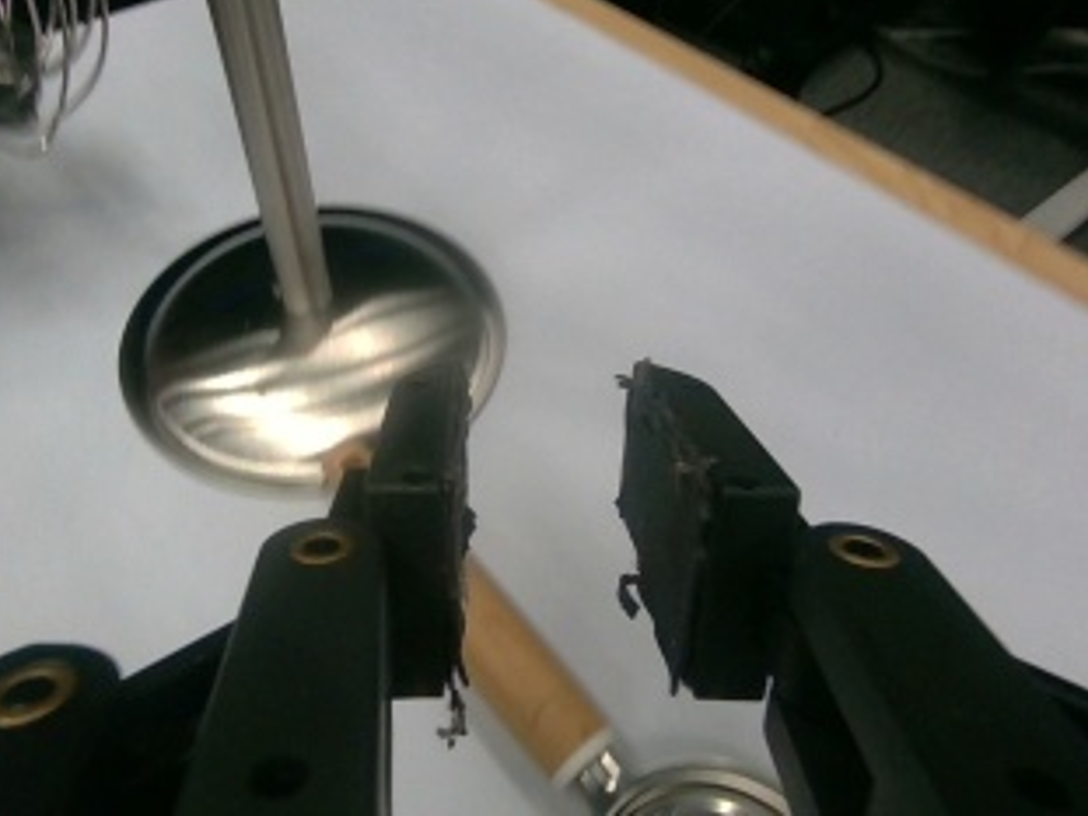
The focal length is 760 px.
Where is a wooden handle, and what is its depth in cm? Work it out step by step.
Position in the image: (540, 702)
Endpoints: (483, 699), (547, 645)
Apparent size = sqrt((547 - 483)**2 + (699 - 645)**2) = 84 px
True size ~ 2.2 cm
Distance from the camera = focal length * true size / apparent size = 760 * 2.2 / 84 = 19.9 cm
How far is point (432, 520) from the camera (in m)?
0.074
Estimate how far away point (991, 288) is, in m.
0.321
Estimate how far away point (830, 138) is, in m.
0.410
